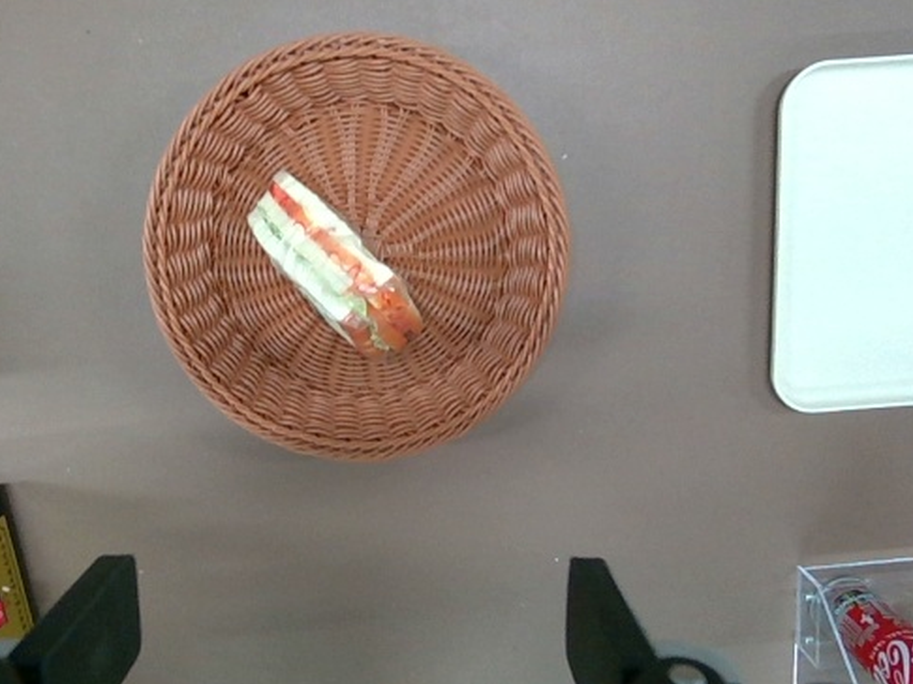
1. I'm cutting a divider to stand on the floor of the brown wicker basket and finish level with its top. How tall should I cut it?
Roughly 43 millimetres
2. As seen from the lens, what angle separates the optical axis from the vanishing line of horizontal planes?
Roughly 77°
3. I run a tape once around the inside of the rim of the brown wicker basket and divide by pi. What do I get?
Roughly 272 millimetres
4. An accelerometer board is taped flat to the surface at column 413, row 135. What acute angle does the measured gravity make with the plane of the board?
Roughly 88°
